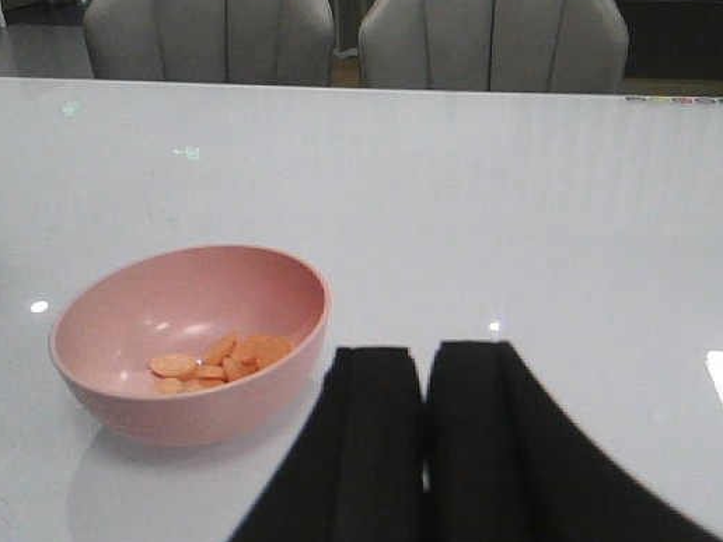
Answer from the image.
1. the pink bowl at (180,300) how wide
12.9 centimeters.
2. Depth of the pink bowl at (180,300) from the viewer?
40.4 centimeters.
